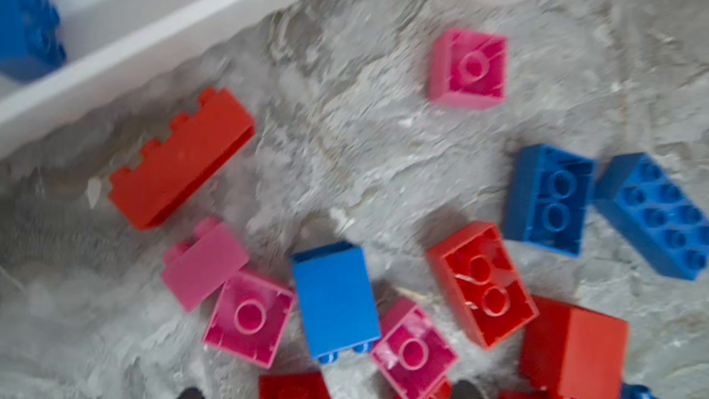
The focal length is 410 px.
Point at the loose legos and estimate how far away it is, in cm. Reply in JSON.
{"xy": [335, 295], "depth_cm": 17.8}
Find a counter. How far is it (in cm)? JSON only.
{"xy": [706, 48], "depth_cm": 25.4}
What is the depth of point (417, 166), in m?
0.22
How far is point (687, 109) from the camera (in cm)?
24.9
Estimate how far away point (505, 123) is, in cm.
22.9
